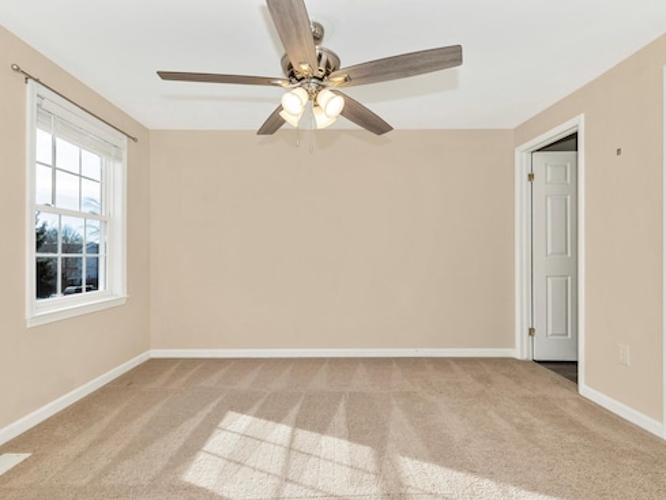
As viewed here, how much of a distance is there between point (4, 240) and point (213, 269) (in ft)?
6.80

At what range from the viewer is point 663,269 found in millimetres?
2438

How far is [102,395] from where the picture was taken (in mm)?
3116

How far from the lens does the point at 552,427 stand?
261 centimetres

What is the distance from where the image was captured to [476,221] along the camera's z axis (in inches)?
169

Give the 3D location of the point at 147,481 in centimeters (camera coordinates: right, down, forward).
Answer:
(-88, 109, 196)

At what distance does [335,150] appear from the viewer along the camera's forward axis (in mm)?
4271

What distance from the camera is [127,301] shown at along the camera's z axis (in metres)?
3.78

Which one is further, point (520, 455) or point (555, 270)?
point (555, 270)

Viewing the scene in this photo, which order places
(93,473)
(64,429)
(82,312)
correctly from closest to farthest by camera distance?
(93,473), (64,429), (82,312)

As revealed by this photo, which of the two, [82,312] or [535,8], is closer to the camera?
[535,8]

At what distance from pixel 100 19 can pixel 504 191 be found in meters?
3.76

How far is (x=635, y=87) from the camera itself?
8.62 ft

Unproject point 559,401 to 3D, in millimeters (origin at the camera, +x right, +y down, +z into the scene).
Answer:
(1649, 1100, 3060)

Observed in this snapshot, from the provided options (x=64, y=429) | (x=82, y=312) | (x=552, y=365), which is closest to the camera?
(x=64, y=429)

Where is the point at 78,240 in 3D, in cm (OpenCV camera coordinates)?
(-200, -8, 319)

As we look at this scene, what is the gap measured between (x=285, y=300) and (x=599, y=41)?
3291 millimetres

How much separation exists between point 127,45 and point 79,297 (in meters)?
1.92

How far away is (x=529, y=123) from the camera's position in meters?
3.98

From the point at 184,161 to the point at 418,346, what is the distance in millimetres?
3100

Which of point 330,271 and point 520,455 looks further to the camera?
point 330,271

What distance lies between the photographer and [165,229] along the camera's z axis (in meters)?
4.26

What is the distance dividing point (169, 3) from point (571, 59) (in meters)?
2.47
